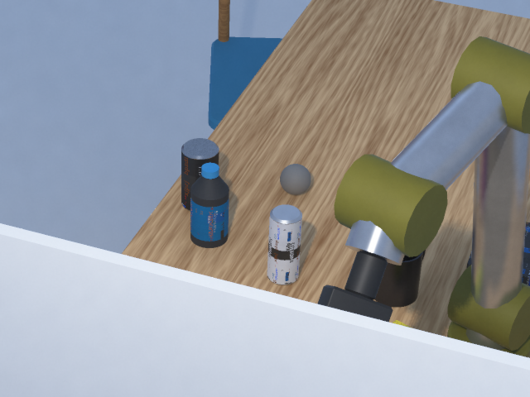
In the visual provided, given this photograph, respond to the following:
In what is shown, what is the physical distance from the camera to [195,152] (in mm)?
2526

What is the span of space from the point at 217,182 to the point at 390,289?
345 millimetres

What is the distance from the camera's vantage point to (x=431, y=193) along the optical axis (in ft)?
6.033

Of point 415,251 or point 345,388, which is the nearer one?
point 345,388

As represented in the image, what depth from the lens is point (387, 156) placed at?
2.761 m

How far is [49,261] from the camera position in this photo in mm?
1781

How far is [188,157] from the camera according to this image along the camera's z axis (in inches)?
99.30

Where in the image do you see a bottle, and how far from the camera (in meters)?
(209, 208), 2.455 meters

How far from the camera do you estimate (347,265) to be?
8.123 ft

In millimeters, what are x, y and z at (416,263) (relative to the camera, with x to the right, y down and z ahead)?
(247, 105, 2351)

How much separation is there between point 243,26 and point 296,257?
237.5 cm

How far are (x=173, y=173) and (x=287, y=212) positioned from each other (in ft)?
5.338

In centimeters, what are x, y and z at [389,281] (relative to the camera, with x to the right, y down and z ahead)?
(20.3, 13.6, 236.1)

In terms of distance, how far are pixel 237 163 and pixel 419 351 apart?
3.677ft

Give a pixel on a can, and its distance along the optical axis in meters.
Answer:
[284, 244], 2.372 meters

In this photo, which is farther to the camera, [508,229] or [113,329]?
[508,229]

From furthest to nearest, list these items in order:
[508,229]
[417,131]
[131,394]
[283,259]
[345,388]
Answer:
1. [417,131]
2. [283,259]
3. [508,229]
4. [131,394]
5. [345,388]

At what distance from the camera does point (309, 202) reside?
8.621ft

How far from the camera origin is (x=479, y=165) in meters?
2.030
